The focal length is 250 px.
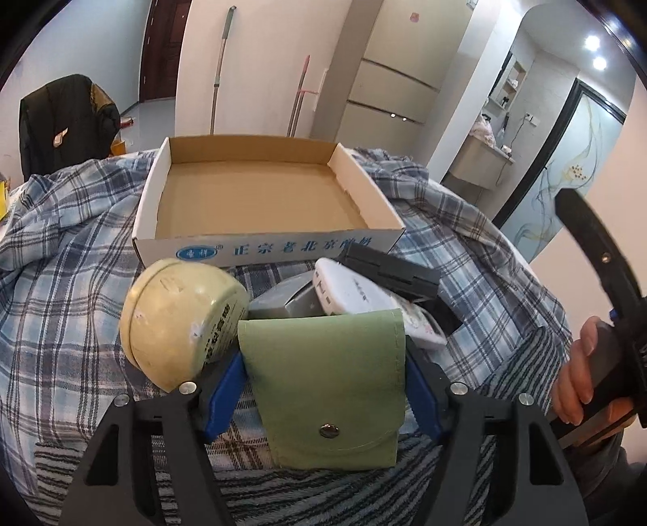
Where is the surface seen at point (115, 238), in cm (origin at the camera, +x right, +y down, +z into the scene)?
(-20.1, -3.3, 17.6)

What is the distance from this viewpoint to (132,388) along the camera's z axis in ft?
0.362

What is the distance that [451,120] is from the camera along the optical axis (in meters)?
1.269

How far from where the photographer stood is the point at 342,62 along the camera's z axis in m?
1.017

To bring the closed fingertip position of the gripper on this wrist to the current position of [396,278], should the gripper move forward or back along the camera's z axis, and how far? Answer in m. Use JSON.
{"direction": "forward", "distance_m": 0.023}

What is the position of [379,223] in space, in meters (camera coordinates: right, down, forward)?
(0.062, -0.055, 0.267)

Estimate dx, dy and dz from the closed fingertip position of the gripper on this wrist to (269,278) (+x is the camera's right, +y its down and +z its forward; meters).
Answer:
(-0.044, -0.031, 0.070)

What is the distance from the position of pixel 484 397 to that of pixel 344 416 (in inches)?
2.39

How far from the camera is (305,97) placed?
1318mm

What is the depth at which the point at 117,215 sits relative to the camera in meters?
0.189

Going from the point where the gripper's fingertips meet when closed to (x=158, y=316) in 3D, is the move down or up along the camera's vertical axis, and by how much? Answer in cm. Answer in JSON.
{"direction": "up", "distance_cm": 1.7}

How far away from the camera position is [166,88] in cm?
245.8

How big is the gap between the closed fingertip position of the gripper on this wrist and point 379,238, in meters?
0.135

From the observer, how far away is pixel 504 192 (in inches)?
76.75

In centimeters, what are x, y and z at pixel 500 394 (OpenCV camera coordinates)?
(15.6, 10.6, 15.8)

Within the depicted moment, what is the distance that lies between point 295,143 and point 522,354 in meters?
0.377

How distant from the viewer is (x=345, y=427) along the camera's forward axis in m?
0.099

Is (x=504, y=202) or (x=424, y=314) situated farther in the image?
(x=504, y=202)

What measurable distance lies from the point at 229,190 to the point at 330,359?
0.231m

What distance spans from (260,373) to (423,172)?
0.423 meters

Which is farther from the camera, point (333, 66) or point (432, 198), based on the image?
point (333, 66)

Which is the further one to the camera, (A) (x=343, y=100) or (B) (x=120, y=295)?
(A) (x=343, y=100)

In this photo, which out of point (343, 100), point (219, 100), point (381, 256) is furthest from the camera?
point (219, 100)

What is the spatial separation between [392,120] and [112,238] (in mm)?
1414

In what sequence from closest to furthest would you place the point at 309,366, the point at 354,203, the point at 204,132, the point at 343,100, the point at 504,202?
the point at 309,366
the point at 354,203
the point at 343,100
the point at 204,132
the point at 504,202

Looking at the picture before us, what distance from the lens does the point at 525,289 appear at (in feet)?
0.967

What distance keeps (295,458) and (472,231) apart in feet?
1.180
